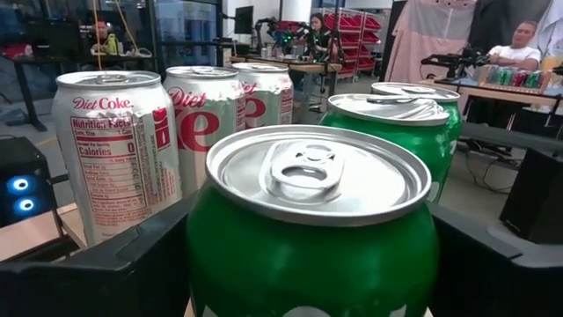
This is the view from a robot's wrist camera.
Q1. If I nudge the Coke can @ (265, 78) closer to the placed can @ (405, 119), which way does it travel in the photo, right or left?
A: right
B: left
A1. A

Q2. If the placed can @ (405, 119) and the green can @ (313, 239) were accidentally swapped, on which side of the green can @ (313, 239) would the placed can @ (405, 119) then be, right or left?
A: right
B: left
A2. B

Q3. If the camera focused exactly on the Coke can @ (265, 78), would the placed can @ (405, 119) be blurred because it lies behind the focus or in front of the focus?
A: in front of the focus
B: behind the focus
A3. A

